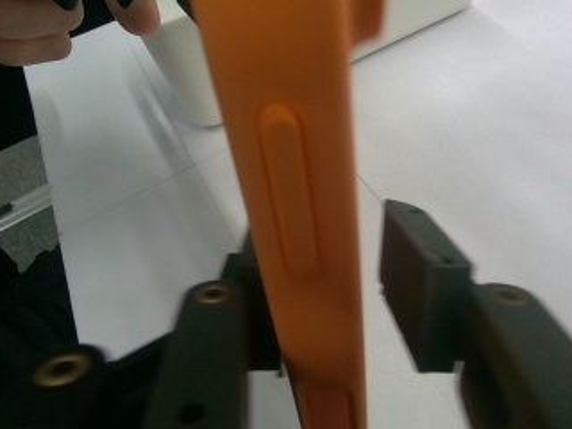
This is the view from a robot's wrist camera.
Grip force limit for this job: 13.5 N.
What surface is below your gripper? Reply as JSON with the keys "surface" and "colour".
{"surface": "tabletop", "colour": "white"}

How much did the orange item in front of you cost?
I can't tell its price from a photo.

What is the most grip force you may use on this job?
13.5 N

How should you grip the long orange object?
Gently, by its two long sides.

What's the distance between the orange phone case at pixel (297, 179) and pixel (172, 260)?
Around 21.5 cm, point to point.

